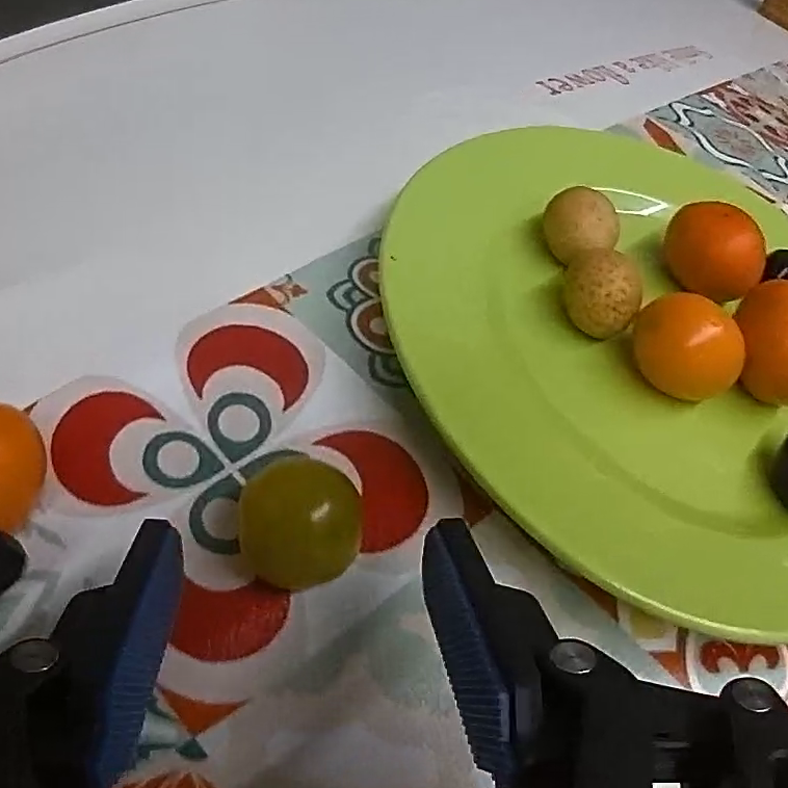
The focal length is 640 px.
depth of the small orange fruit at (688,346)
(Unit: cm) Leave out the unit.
16.3

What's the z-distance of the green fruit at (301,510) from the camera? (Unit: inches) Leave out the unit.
5.2

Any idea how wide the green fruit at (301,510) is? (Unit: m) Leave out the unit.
0.026

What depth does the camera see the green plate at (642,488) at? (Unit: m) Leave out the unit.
0.152

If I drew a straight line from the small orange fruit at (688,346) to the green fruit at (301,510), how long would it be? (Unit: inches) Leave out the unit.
4.8

